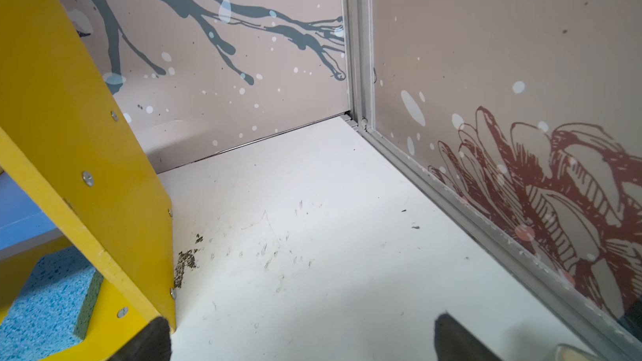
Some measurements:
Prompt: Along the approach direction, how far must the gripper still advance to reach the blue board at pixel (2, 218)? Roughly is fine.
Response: 6 cm

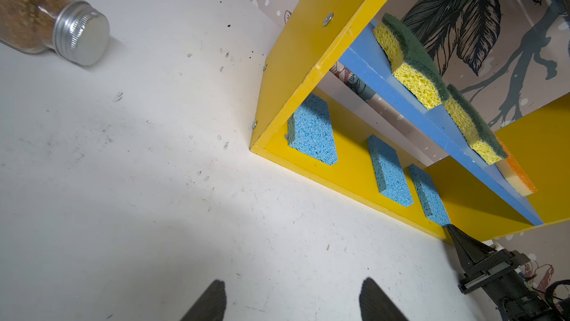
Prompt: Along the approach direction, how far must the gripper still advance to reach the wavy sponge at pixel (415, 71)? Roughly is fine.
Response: 15 cm

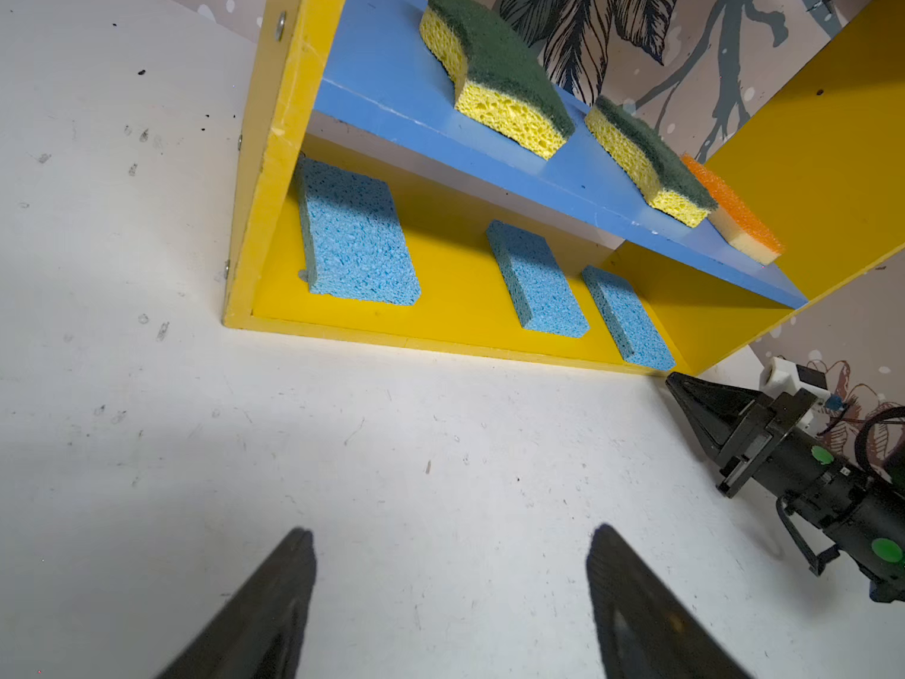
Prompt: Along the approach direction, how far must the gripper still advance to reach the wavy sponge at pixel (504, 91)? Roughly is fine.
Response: 15 cm

